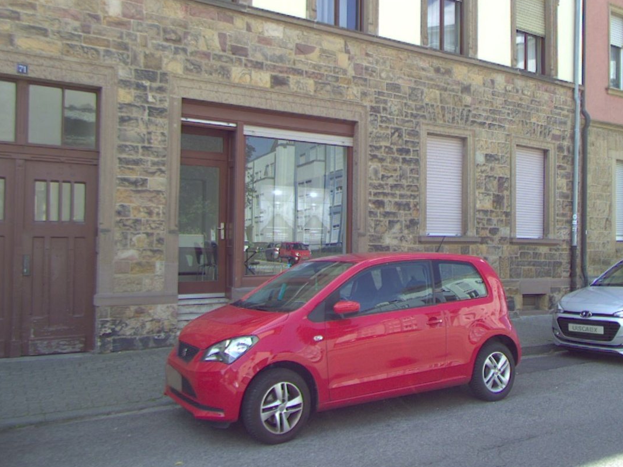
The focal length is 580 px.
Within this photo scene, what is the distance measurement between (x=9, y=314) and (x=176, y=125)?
10.5 feet

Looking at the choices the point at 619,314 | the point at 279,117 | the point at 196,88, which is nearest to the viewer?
the point at 619,314

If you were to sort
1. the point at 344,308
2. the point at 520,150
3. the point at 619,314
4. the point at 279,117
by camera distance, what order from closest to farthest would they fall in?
the point at 344,308 < the point at 619,314 < the point at 279,117 < the point at 520,150

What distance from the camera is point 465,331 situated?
5.54 m

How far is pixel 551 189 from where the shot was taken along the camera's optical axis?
472 inches

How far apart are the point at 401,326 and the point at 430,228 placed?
5.76 m

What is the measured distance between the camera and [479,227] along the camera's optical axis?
1100 cm

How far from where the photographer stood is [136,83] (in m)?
7.93

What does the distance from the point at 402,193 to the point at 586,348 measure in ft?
12.5

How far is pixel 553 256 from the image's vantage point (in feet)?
39.5

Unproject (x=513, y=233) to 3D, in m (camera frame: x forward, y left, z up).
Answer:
(11.70, -4.17, 0.00)

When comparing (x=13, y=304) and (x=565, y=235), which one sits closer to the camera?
(x=13, y=304)

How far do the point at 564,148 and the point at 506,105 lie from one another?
1.87 m

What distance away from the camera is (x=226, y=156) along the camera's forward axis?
357 inches

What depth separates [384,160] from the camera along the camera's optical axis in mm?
9948

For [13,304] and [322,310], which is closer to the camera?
[322,310]

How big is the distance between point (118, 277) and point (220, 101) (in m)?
2.83

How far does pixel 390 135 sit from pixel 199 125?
3244mm

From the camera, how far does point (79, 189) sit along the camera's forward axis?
375 inches

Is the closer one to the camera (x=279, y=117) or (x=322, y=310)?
(x=322, y=310)

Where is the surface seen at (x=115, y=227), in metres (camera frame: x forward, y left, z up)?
(7.82, 2.60, 0.07)

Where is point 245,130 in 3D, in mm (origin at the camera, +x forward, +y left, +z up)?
(8934, 1003, 1520)

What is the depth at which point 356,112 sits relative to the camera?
966 cm
